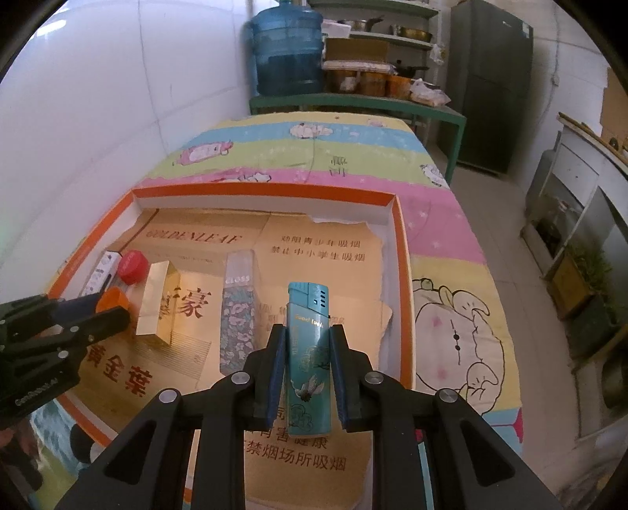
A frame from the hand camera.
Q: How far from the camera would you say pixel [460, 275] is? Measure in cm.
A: Approximately 17.1 centimeters
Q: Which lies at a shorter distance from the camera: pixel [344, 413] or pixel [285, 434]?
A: Pixel [344, 413]
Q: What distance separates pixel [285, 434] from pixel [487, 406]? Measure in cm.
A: Approximately 12.3 centimeters
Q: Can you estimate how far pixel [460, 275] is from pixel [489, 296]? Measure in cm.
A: Approximately 3.2 centimeters
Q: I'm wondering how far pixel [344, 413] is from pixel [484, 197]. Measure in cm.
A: Approximately 171.7 centimeters
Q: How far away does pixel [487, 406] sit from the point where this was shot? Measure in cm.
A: Approximately 10.2 centimeters
